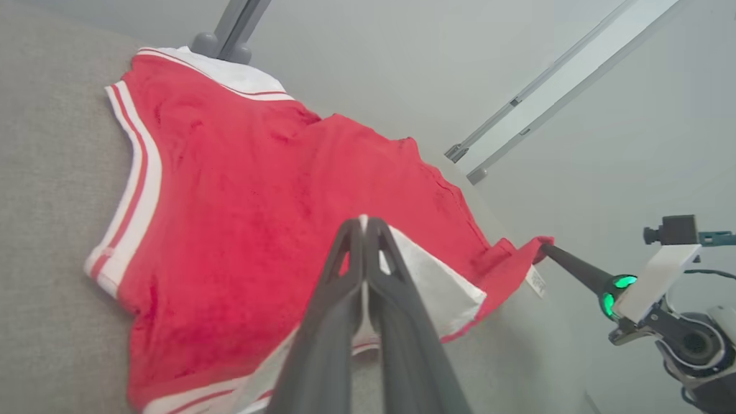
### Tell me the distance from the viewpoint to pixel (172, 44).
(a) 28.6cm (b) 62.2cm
(b)

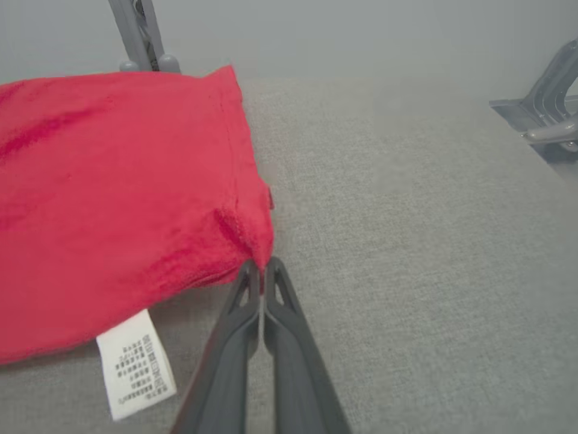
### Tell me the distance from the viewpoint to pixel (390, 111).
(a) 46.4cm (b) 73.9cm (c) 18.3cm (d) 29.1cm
(d)

